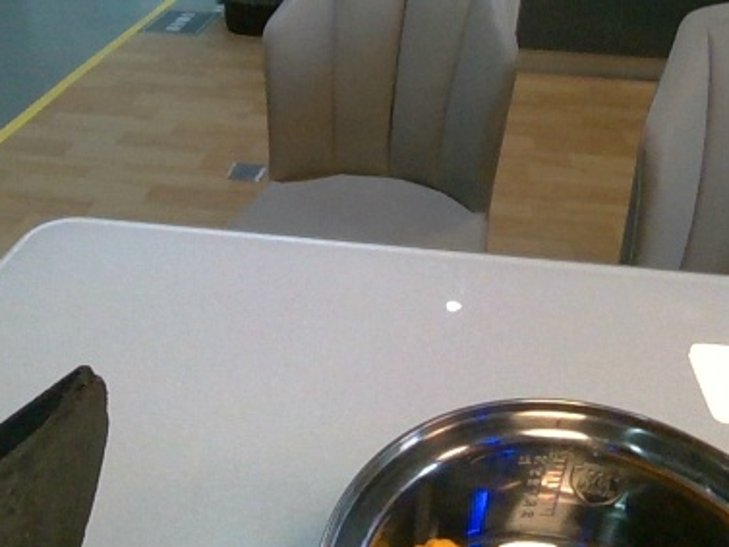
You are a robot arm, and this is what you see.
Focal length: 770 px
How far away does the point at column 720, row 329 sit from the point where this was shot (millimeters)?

711 mm.

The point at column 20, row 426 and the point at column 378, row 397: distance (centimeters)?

Straight line: 54.8 cm.

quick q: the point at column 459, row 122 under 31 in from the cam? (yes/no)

No.

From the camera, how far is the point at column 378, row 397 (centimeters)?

Maybe 62.4 cm.

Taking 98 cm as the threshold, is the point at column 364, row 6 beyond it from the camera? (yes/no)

Yes.

